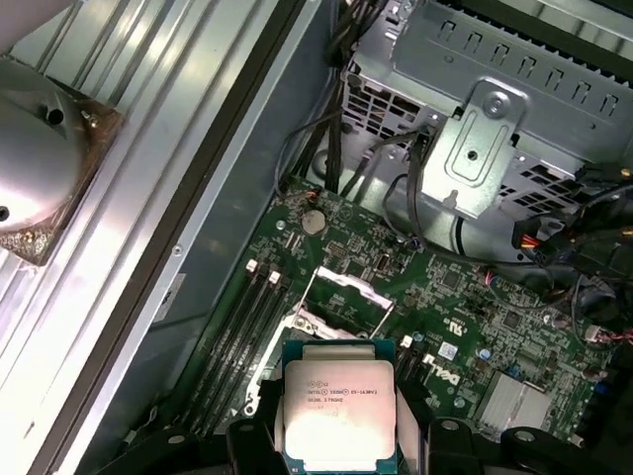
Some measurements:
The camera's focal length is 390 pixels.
What's the distance from my viewpoint to point <606, 420>, in millimeters? No need to be exact. 301 mm
How far is it from point <306, 101> over to point <316, 301>, in millimeters? No need to be exact. 158 mm
I need to know: is point <482, 152> nearer the camera than point <306, 101> is? yes
Are the camera and point <606, 399> separated by more than 460 mm? no
camera to point <302, 312> distance pls
I need it in millimeters. No need to be exact. 311 mm
What is the depth value of point <316, 301>, in millimeters? No need to be exact. 324 mm
Now find how far point <482, 152> is from point <302, 312>. I need it in millimeters. No need to be exact. 174 mm
Could you work out the distance between point <606, 420> and point <326, 187>, in millimeters? No need to be exact. 289 mm
